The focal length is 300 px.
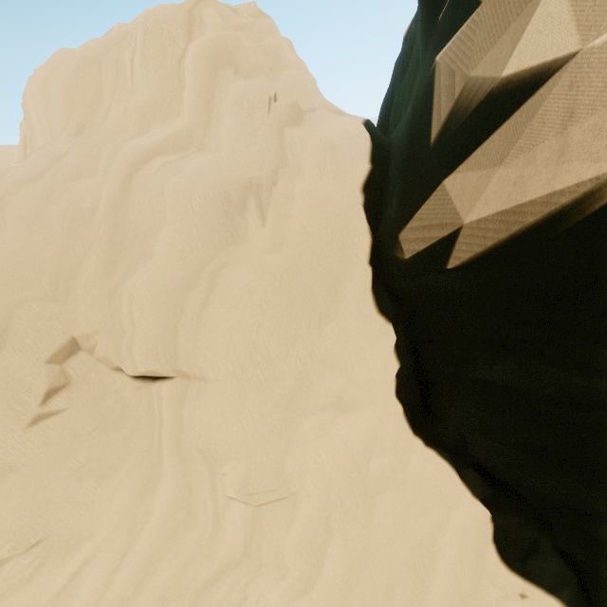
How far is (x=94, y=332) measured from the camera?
253 inches

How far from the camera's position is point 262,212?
6.35 m

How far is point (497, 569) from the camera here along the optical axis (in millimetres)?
7590

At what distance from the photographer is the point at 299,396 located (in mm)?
5727

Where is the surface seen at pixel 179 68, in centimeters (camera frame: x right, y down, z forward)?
(-270, -513, 663)

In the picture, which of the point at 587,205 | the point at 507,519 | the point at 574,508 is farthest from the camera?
the point at 507,519

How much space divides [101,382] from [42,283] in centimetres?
247

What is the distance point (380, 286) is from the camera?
6789 millimetres

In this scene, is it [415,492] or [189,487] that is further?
[415,492]

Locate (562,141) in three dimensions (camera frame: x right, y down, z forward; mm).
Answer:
(2601, -1621, 3043)

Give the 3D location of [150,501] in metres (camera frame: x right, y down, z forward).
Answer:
(-3.32, 4.29, 6.58)

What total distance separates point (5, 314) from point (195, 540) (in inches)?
235

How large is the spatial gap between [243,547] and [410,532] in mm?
3691

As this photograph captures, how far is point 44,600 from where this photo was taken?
572 centimetres

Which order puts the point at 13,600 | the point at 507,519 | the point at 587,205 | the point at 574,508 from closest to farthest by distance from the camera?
the point at 587,205
the point at 13,600
the point at 574,508
the point at 507,519

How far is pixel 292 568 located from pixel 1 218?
976 cm

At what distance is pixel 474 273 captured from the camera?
4.73 m

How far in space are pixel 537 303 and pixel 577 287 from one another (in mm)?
645

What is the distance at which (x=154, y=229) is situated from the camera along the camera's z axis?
6.03m

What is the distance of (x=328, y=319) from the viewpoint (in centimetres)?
605

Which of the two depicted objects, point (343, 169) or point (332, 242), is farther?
point (343, 169)

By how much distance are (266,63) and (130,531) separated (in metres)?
10.9

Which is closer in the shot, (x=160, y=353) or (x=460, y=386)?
(x=160, y=353)
